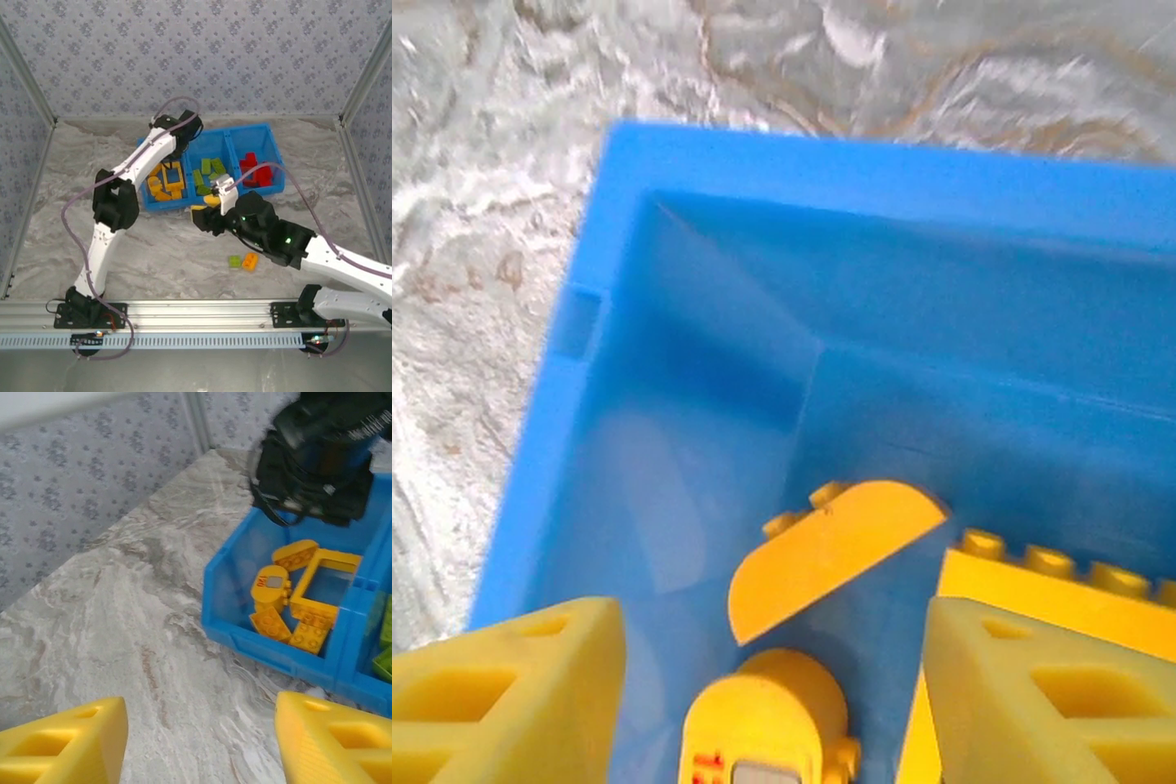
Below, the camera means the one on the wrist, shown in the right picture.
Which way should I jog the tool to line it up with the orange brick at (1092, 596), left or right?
right
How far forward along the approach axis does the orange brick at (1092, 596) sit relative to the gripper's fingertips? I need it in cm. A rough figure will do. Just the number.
4
